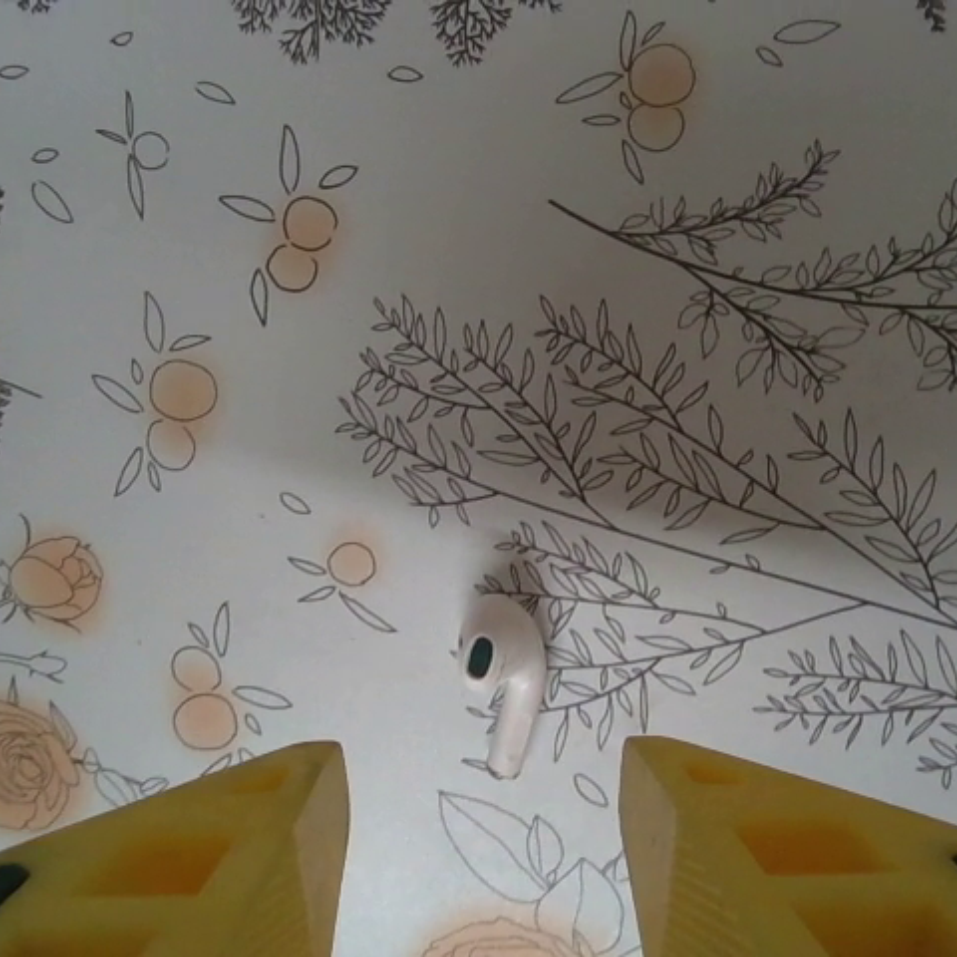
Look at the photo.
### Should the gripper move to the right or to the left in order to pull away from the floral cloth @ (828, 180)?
Left.

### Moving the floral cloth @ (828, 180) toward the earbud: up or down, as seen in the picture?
Down.

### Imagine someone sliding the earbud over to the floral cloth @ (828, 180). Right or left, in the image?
Right.

